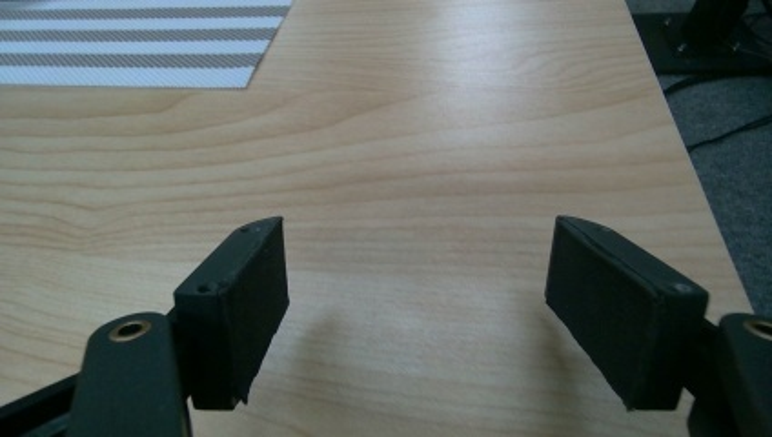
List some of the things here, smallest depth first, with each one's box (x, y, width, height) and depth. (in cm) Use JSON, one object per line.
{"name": "striped placemat", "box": [0, 0, 291, 87], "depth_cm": 21.9}
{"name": "black metal base", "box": [634, 13, 138, 62], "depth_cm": 117.2}

